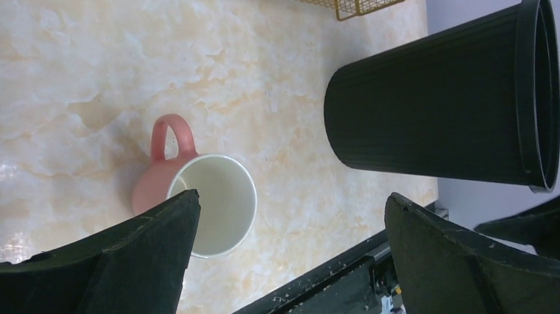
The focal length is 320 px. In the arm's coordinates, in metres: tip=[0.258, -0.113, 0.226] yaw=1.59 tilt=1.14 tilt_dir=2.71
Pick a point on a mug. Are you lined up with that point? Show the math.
Mug: pixel (210, 173)
Spot straight below the gripper: (140, 193)
Error right in the picture ≈ 0.046 m
Error up in the picture ≈ 0.018 m
Picture right, in the arm's axes = (cos(yaw), sin(yaw)) = (cos(1.59), sin(1.59)) = (-0.019, 1.000)
Picture up, in the arm's axes = (-sin(yaw), cos(yaw)) = (-1.000, -0.019)
Move = error right × picture right + error up × picture up = 0.046 × (-0.019, 1.000) + 0.018 × (-1.000, -0.019) = (-0.019, 0.046) m
Goal = tip + move = (0.258, -0.113) + (-0.019, 0.046) = (0.239, -0.067) m
Distance to move = √((-0.019)² + 0.046²) = 0.050 m
Lined up (within 0.02 m)? 0.050 ≥ 0.02, so no
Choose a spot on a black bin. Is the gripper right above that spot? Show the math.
Black bin: pixel (443, 107)
Spot straight below the gripper: (140, 193)
Error right in the picture ≈ 0.277 m
Error up in the picture ≈ 0.100 m
Picture right, in the arm's axes = (cos(yaw), sin(yaw)) = (cos(1.59), sin(1.59)) = (-0.019, 1.000)
Picture up, in the arm's axes = (-sin(yaw), cos(yaw)) = (-1.000, -0.019)
Move = error right × picture right + error up × picture up = 0.277 × (-0.019, 1.000) + 0.100 × (-1.000, -0.019) = (-0.105, 0.275) m
Goal = tip + move = (0.258, -0.113) + (-0.105, 0.275) = (0.153, 0.162) m
Distance to move = √((-0.105)² + 0.275²) = 0.294 m
Lined up (within 0.02 m)? 0.294 ≥ 0.02, so no
